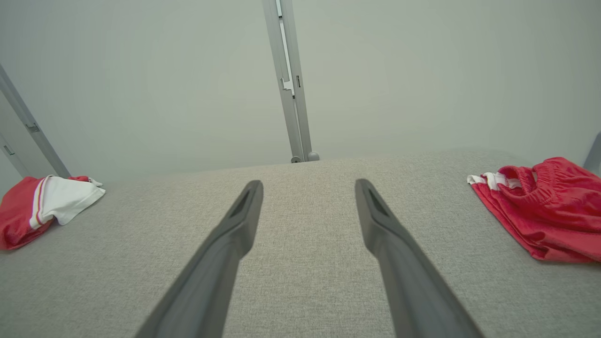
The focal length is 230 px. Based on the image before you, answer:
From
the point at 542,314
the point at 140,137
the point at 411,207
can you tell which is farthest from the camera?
the point at 140,137

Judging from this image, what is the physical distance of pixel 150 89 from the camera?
0.760 meters

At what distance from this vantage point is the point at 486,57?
2.071ft

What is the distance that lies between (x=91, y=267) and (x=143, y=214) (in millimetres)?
106

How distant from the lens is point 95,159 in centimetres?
90.8

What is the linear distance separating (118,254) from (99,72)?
2.436 feet

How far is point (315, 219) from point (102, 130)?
95.0 cm

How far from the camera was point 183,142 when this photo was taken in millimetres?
843

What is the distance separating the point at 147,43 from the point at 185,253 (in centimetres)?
71.0

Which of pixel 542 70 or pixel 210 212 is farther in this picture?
pixel 542 70

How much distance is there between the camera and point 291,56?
0.688 meters

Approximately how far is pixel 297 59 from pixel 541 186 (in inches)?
24.69

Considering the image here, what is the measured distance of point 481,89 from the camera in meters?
0.673

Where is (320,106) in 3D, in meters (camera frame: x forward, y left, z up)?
(0.752, -0.070, 0.198)

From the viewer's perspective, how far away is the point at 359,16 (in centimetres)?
62.4

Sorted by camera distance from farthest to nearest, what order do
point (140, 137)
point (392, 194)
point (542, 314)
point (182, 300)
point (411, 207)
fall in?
point (140, 137)
point (392, 194)
point (411, 207)
point (542, 314)
point (182, 300)

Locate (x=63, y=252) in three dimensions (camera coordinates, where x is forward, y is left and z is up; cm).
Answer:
(33.1, 35.5, -12.8)

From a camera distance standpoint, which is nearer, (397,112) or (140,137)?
(397,112)

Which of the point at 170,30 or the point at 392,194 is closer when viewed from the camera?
the point at 392,194

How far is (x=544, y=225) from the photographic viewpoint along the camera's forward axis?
0.241m

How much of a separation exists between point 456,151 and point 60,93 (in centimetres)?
123.0

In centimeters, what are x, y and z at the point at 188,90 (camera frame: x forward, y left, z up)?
(75.3, 36.3, 25.2)

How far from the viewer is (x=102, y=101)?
791 millimetres
